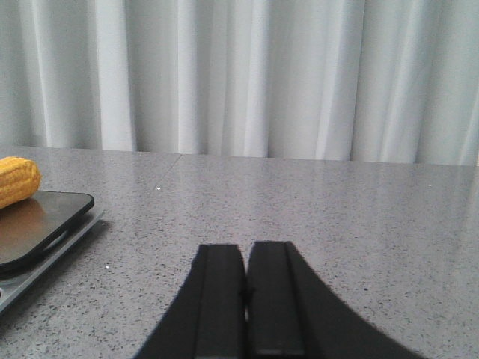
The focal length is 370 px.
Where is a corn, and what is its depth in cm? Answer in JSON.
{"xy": [20, 176], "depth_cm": 35.2}
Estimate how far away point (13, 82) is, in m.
0.731
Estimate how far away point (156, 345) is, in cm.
6.5
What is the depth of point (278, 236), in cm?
39.9
